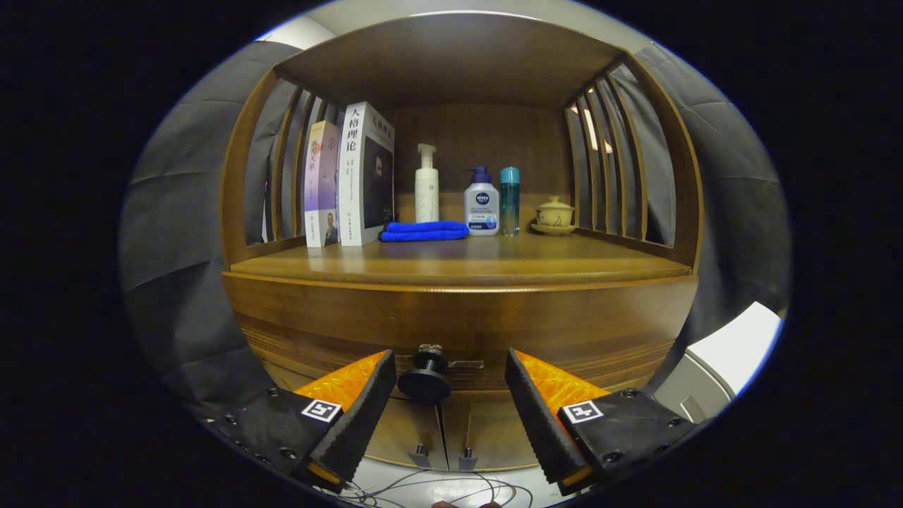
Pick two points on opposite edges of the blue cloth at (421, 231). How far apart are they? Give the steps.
Actual size ≈ 13.0 cm
Endpoints: (382, 232), (467, 230)
Apparent size = √((467 - 382)² + (232 - 230)²) = 85 px
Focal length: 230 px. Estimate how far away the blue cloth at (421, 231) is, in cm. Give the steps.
Distance = focal length · actual size / apparent size = 230 · 13.0 / 85 = 35.2 cm
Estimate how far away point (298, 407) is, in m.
0.055
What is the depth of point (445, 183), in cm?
47.9
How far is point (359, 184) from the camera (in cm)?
28.7
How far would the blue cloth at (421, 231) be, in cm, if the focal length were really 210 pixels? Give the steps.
Distance = focal length · actual size / apparent size = 210 · 13.0 / 85 = 32.1 cm
